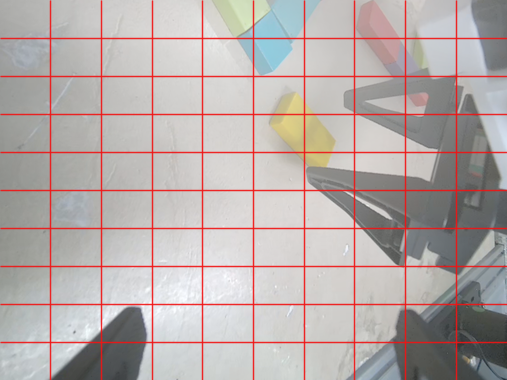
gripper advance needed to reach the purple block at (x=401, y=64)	11.0 in.
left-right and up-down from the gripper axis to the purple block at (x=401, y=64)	Right 5.6 in / up 0.7 in.
